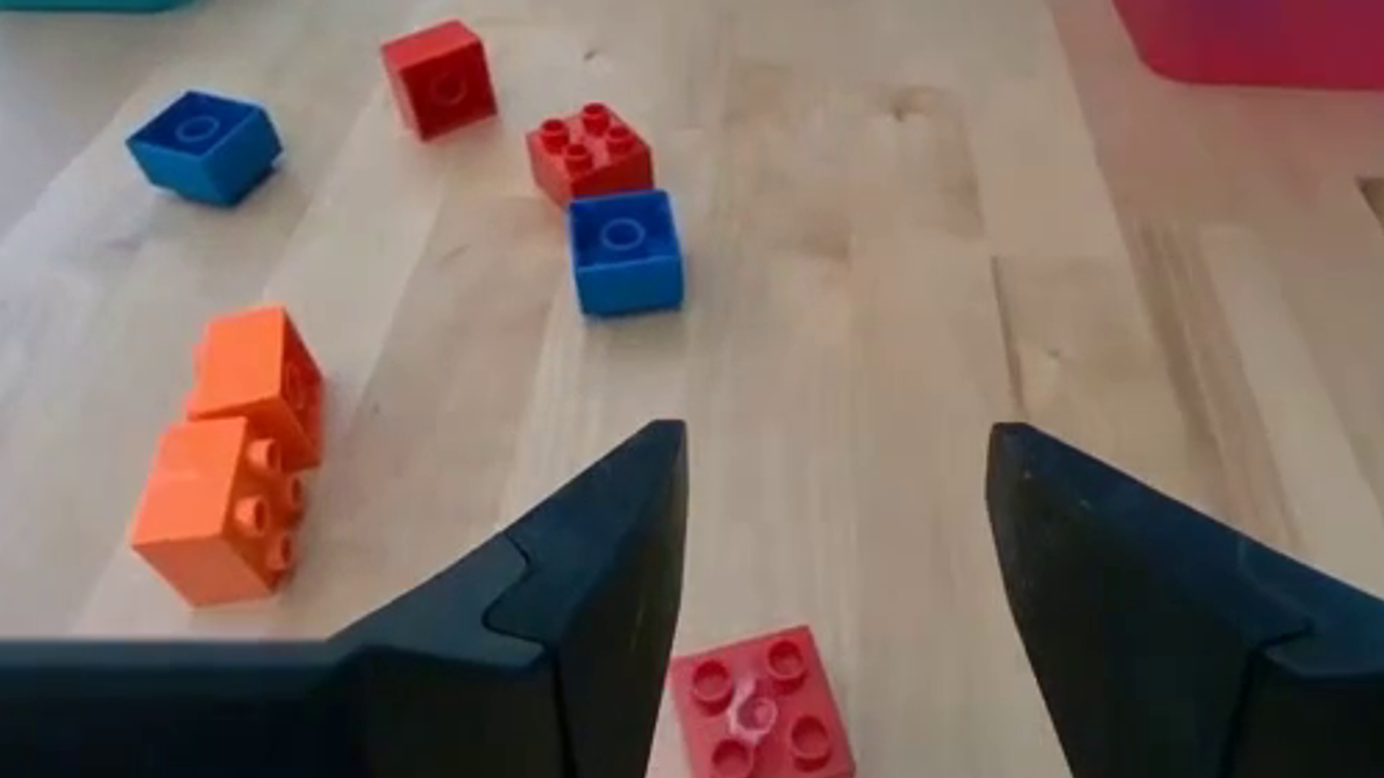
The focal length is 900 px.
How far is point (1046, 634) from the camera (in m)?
0.090
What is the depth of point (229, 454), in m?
0.208
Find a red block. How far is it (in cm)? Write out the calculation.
Position in the image: (762, 715)
Edge pixels: (687, 746), (838, 709)
Apparent span = √((838 − 687)² + (746 − 709)²) = 155 px
True span ≈ 3.1 cm
Distance from the camera = focal length × true span / apparent span = 900 × 3.1 / 155 = 18.0 cm
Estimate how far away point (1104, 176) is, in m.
0.329
